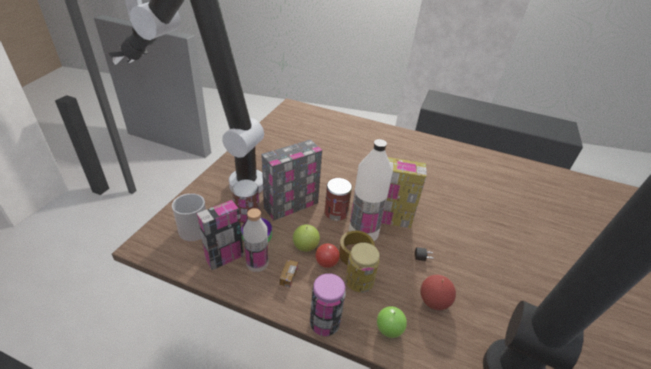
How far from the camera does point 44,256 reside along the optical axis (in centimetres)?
208.4

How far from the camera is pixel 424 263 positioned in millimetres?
1045

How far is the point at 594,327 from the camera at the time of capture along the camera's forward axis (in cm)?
92.4

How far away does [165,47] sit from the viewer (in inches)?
95.34

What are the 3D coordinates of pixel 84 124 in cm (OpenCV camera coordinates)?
(-140.8, -35.3, 222.7)

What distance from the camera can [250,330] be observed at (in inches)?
72.09

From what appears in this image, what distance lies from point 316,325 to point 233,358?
1.081 meters

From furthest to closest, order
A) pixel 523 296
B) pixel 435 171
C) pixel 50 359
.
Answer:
pixel 50 359 → pixel 435 171 → pixel 523 296

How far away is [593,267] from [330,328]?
20.17 inches

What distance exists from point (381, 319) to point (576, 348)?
1.189ft

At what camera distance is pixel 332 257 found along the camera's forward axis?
976 mm

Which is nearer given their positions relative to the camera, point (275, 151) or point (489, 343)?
point (489, 343)

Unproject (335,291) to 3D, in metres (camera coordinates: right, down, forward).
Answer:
(0.021, 0.221, 0.785)

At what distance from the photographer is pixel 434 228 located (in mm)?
1153

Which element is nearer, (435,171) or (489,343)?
(489,343)

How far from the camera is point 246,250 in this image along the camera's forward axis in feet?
3.098

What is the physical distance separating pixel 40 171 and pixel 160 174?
679 millimetres

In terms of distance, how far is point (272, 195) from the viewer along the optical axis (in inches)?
42.20

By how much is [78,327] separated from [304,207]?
54.56 inches

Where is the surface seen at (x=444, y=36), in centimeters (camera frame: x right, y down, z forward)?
(76.4, -94.6, 243.5)

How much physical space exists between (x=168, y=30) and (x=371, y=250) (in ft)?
2.668

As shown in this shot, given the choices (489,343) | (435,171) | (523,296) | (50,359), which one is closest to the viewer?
(489,343)
